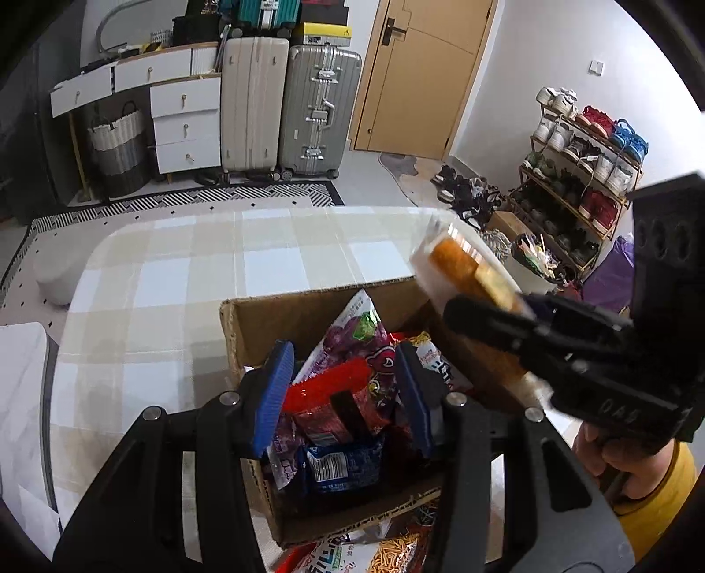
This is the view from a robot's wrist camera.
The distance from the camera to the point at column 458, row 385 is 0.207 meters.
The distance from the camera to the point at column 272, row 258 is 0.358 meters.
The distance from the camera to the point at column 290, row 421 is 0.160 meters.
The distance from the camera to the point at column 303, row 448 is 0.158 meters.
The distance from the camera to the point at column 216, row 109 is 0.973 meters.
